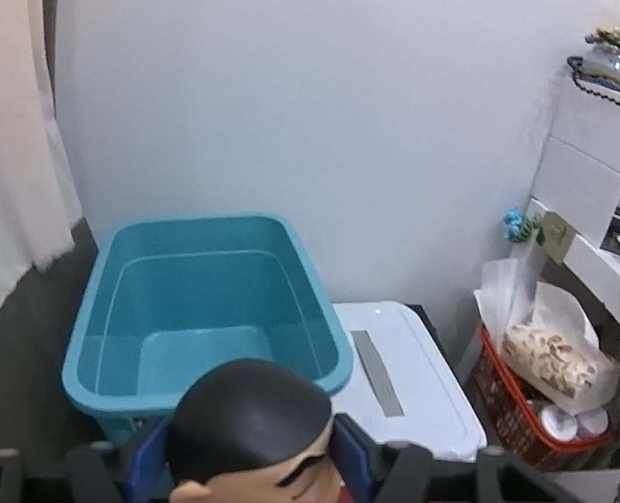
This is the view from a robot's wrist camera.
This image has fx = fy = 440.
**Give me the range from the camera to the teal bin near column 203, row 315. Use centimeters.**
Its depth is about 50.7 cm.

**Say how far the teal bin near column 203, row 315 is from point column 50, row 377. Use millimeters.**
Somewhere around 244 mm.

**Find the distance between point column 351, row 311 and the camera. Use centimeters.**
The depth is 56.5 cm.

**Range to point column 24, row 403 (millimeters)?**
It's 222 mm away.

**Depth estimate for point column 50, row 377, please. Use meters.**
I'd say 0.273 m.

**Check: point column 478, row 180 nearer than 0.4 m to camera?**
no

